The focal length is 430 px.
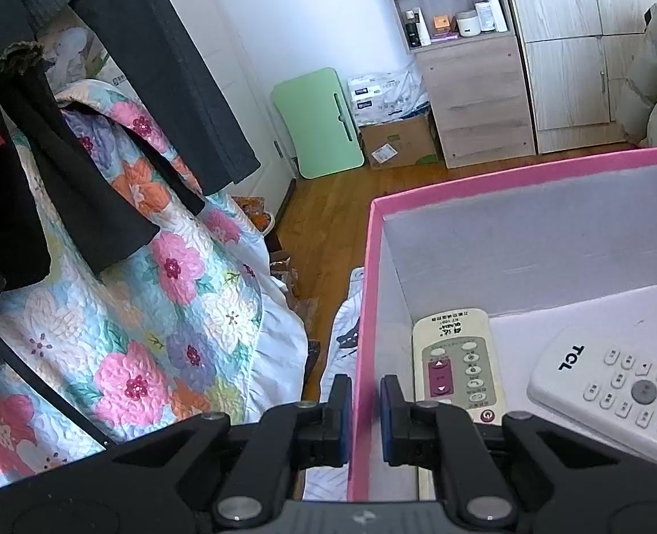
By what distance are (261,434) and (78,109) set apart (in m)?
0.923

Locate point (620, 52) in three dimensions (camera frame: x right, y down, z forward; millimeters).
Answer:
(1266, -977, 1381)

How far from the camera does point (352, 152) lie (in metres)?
2.337

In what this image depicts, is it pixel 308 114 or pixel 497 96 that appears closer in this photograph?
pixel 497 96

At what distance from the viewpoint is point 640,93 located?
37.20 inches

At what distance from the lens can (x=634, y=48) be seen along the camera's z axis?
1.344 m

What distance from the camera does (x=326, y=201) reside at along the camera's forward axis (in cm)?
217.9

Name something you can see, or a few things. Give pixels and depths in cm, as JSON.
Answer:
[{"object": "white remote", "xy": [636, 393], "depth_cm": 17.9}, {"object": "box", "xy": [527, 176], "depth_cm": 21.3}, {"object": "floral quilt", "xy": [145, 344], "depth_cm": 75.0}, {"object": "cream remote", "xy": [456, 364], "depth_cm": 24.5}, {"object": "wooden floor", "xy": [322, 219], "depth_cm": 204.7}]

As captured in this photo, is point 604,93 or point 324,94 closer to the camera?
point 604,93

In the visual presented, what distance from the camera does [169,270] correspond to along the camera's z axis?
3.086 feet

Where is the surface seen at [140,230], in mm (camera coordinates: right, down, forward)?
(-368, -73, 777)

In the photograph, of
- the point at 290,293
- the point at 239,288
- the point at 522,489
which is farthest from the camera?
the point at 290,293

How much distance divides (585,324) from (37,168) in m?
0.868

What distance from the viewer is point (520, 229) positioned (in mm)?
233

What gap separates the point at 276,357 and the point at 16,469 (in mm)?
728

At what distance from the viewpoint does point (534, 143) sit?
1.808 meters

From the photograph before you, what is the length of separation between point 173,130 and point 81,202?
244 mm

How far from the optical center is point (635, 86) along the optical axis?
0.956 metres
